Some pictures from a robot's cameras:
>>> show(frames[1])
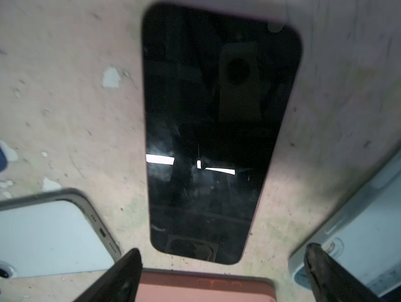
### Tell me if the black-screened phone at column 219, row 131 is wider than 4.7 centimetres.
yes

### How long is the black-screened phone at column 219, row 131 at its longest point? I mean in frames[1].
15.3 centimetres

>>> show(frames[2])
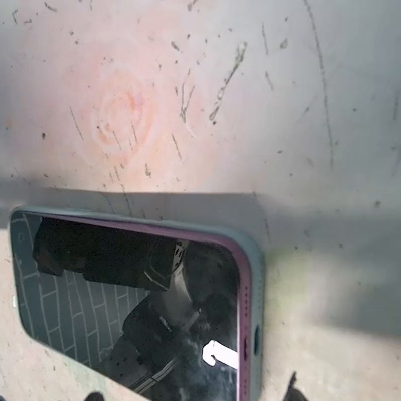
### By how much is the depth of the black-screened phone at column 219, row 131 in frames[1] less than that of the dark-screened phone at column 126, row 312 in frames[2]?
5.1 centimetres

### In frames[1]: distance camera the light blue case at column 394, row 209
11.1 centimetres

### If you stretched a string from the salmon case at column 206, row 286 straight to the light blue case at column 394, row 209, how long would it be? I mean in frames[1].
14.9 centimetres

